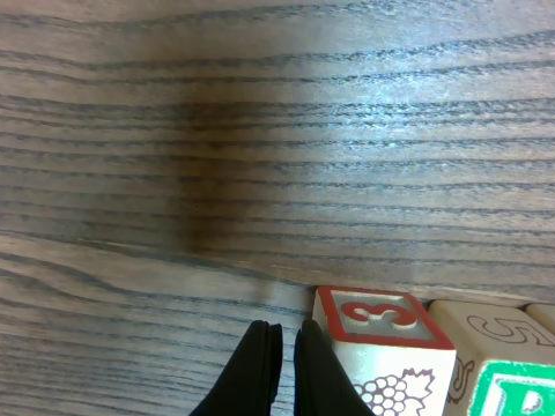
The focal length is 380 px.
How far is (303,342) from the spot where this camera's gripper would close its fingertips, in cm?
1.7

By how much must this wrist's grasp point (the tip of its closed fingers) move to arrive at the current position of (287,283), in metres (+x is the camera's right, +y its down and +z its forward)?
(0.004, -0.011, 0.019)

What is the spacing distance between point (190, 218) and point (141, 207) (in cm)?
1.4

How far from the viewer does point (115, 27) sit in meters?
0.10

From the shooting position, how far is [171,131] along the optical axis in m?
0.10

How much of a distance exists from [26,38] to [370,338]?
117 millimetres

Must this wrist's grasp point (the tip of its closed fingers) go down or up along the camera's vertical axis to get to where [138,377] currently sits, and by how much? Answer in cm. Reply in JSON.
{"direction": "down", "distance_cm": 2.1}

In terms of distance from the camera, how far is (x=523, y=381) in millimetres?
87

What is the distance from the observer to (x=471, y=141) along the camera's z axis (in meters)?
0.10

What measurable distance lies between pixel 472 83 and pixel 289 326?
8.8 centimetres

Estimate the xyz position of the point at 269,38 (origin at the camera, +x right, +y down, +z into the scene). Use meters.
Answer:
(-0.002, -0.044, 0.099)

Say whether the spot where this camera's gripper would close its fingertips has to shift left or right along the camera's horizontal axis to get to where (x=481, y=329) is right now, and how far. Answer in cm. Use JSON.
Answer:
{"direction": "right", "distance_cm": 5.6}

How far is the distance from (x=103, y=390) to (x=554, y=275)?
0.15m

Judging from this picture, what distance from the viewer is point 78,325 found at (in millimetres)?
117

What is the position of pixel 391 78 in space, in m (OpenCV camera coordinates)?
(0.031, -0.035, 0.101)

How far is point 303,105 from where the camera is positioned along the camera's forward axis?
10.2 cm

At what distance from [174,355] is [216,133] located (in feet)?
0.23

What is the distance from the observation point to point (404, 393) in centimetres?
8.9

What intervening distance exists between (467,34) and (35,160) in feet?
0.40

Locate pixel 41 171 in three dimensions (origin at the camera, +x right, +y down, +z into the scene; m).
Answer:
(-0.067, -0.010, 0.106)

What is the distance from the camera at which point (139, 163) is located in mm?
106

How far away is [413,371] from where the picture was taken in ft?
0.29
